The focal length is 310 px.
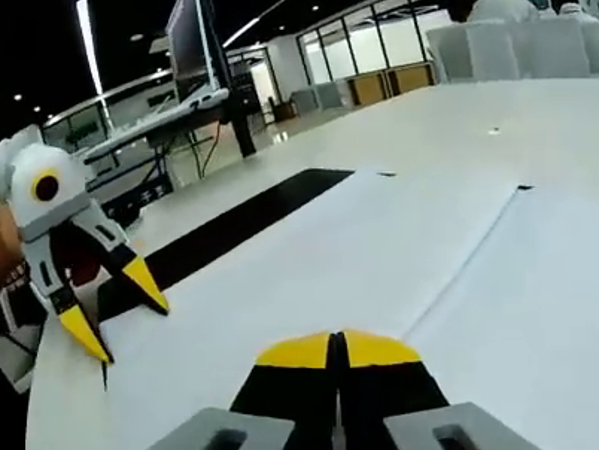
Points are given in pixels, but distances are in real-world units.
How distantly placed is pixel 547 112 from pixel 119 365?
0.60 meters

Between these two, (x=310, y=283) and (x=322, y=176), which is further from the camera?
(x=322, y=176)

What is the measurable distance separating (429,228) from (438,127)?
314mm

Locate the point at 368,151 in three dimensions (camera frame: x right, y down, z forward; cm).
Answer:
(9.7, -10.4, 42.7)

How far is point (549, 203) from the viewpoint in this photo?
0.17m

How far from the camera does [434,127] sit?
44.4cm

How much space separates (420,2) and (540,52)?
5.08 metres

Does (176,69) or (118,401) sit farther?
(176,69)

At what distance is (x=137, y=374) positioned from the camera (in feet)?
0.52

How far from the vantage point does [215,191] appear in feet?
1.63

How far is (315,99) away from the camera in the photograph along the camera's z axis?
5.48m

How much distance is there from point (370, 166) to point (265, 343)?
26.8cm

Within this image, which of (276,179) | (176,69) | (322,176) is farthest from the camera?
(176,69)

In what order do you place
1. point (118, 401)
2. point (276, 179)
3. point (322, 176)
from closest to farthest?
point (118, 401), point (322, 176), point (276, 179)

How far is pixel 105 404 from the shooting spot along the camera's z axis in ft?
0.46

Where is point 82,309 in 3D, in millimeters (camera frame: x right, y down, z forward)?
(-159, 64, 183)

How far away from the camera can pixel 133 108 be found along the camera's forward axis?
5142 millimetres

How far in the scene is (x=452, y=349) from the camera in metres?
0.11

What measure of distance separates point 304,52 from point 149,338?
591.9 centimetres

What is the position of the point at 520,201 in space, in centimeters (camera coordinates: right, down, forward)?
(15.8, -1.4, 18.5)

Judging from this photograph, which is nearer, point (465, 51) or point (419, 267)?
point (419, 267)

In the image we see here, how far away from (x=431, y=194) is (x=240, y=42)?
19.251ft

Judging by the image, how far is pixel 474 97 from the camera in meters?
0.59
